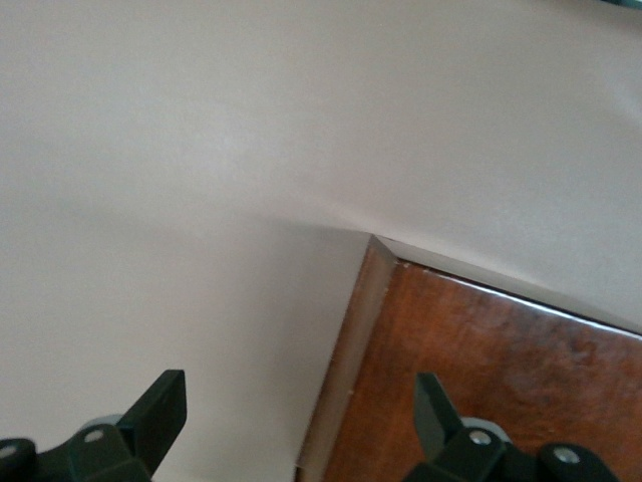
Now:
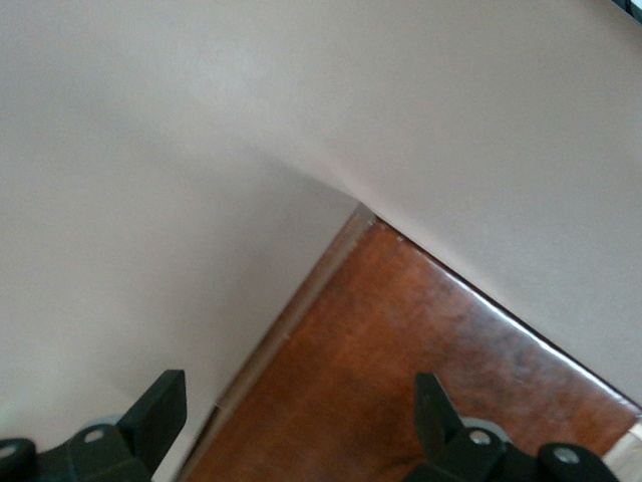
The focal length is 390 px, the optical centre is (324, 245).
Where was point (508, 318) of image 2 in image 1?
[550, 310]
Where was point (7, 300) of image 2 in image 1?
[75, 426]
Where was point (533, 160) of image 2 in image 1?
[518, 143]
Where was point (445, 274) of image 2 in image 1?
[478, 289]
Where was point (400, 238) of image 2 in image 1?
[426, 270]
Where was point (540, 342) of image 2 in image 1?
[588, 323]
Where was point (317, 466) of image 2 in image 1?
out of view
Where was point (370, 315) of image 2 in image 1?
[421, 349]
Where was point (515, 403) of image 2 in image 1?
[584, 388]
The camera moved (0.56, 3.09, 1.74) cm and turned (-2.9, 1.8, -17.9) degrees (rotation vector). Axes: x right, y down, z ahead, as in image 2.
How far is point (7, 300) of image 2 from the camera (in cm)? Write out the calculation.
In image 1: (75, 426)
Lens distortion: small
With the camera's turn undone = (75, 426) rotated by (2.9, -1.8, 17.9) degrees = (21, 320)
Shift in y = 320 - 300 = 20 px
Pixels from centre = 320 - 245 = 75 px
Depth = (focal length * move down - pixels from centre * move ahead) / shift = (390 * 3.09 - 75 * 1.74) / 20 = (1205.1 - 130.5) / 20 = 1074.6 / 20 = 53.7 cm
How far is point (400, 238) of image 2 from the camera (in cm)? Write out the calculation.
In image 1: (426, 270)
Lens distortion: small
With the camera's turn undone = (426, 270) rotated by (2.9, -1.8, 17.9) degrees = (403, 278)
Shift in y = 278 - 238 = 40 px
Pixels from centre = 278 - 245 = 33 px
Depth = (focal length * move down - pixels from centre * move ahead) / shift = (390 * 3.09 - 33 * 1.74) / 40 = (1205.1 - 57.42) / 40 = 1147.68 / 40 = 28.7 cm
